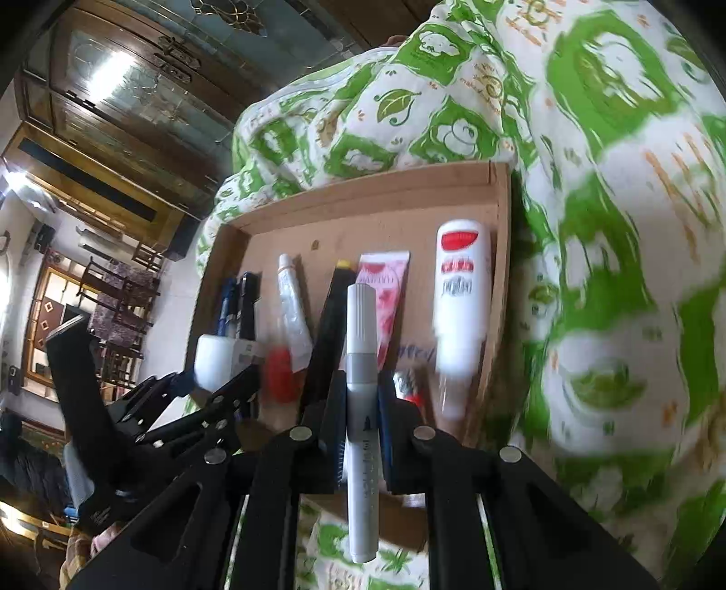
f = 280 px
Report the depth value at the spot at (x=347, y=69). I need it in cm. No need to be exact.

15

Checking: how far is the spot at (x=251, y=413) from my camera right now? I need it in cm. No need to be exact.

22

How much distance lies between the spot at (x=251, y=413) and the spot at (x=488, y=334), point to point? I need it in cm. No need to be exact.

21

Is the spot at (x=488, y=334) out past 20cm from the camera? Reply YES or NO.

NO

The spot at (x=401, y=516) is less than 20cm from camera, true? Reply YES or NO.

YES

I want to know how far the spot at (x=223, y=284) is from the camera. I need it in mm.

304

